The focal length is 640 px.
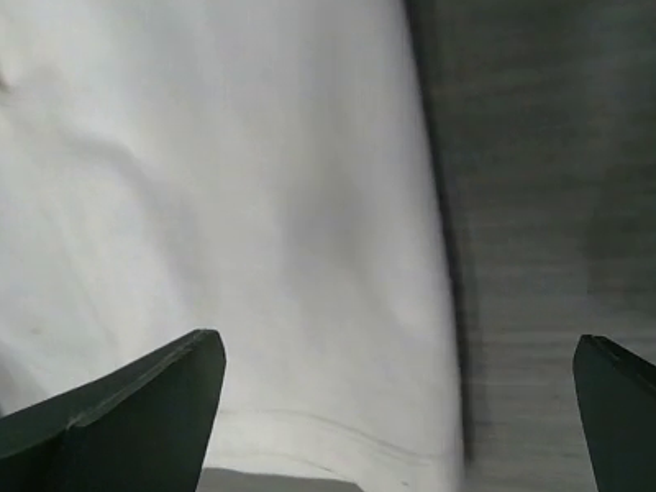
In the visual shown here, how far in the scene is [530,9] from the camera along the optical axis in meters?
0.13

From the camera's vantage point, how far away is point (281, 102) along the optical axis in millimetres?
164

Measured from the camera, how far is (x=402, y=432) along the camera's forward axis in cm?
20.6

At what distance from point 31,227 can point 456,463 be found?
165 millimetres

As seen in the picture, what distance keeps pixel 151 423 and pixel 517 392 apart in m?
0.11

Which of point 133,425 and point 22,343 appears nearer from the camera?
point 133,425

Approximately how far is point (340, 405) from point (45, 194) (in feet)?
0.39

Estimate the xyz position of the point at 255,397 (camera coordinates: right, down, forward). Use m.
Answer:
(-0.025, 0.053, 0.229)

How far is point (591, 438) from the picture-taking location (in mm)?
127

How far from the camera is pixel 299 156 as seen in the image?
170 millimetres

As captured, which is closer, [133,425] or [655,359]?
[133,425]

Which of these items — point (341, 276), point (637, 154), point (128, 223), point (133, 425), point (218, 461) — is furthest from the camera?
point (218, 461)

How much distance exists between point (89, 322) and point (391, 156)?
14.6 cm

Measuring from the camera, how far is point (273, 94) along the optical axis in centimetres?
16.4

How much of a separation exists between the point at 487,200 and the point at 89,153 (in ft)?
0.40

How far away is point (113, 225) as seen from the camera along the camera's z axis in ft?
0.70

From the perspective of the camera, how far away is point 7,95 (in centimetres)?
20.5

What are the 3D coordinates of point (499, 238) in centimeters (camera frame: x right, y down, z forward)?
(4.3, -0.2, 15.6)

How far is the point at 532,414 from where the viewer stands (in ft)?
0.59

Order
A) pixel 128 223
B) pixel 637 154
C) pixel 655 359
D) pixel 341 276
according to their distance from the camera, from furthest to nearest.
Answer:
pixel 128 223
pixel 341 276
pixel 655 359
pixel 637 154

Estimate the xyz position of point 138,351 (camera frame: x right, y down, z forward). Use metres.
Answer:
(-0.069, 0.039, 0.245)

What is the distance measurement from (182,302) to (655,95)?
0.16 metres

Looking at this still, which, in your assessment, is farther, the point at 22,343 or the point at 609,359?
the point at 22,343
